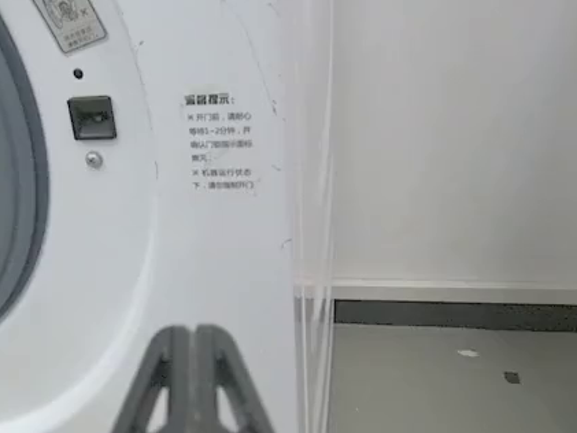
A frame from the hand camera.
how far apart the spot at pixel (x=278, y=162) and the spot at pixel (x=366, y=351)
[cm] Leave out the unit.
65.4
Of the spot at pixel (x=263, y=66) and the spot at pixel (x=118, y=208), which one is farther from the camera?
spot at pixel (x=118, y=208)
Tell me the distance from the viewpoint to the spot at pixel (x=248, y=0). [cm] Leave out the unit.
28.8
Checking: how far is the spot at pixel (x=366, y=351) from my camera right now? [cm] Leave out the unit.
92.8
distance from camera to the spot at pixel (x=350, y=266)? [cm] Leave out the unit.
93.0
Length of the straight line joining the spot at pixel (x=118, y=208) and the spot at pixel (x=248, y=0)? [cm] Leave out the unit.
13.2
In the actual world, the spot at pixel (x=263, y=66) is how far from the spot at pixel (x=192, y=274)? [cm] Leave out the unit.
11.3
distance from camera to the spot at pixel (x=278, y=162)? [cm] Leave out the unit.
31.8
